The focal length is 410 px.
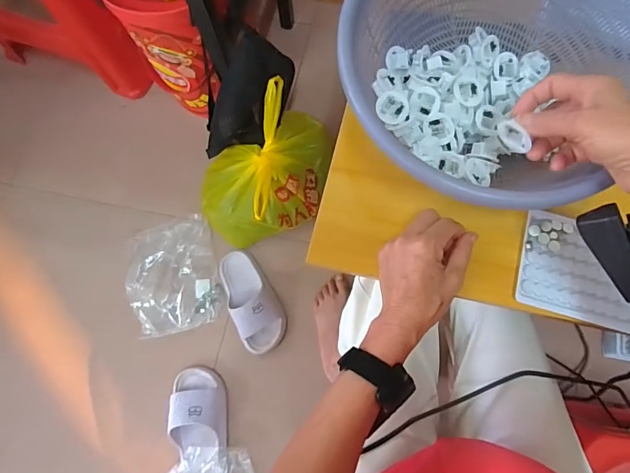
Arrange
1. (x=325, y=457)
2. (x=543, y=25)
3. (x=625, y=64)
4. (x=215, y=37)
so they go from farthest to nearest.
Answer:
(x=215, y=37)
(x=543, y=25)
(x=625, y=64)
(x=325, y=457)

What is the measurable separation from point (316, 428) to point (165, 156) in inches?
43.63

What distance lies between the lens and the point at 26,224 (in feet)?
3.427

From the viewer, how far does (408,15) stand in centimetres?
42.3

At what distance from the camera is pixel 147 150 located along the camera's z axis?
48.98 inches

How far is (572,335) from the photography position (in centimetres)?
82.4

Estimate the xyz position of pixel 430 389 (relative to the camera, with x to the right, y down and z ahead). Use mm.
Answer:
(138, 179, 483)

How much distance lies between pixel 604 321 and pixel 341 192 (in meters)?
0.285

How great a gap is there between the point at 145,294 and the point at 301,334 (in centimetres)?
32.9

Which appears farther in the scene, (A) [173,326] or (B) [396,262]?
(A) [173,326]

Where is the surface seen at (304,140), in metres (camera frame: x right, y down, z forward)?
(-0.021, -0.208, 0.873)

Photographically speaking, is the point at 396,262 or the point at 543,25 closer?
the point at 396,262

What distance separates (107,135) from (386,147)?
1.066m

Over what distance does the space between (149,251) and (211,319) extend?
0.677 feet

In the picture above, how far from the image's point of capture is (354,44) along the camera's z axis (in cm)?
34.6

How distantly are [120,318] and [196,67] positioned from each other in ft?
2.028

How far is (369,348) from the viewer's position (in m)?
0.360

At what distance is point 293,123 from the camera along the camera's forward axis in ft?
2.907

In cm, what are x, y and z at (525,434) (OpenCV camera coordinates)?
(22.0, 20.5, 42.1)

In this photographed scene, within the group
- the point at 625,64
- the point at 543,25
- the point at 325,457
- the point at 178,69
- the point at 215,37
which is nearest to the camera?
the point at 325,457

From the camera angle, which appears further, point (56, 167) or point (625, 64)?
point (56, 167)

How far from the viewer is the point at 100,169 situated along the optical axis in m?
1.172

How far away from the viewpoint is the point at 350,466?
336 millimetres
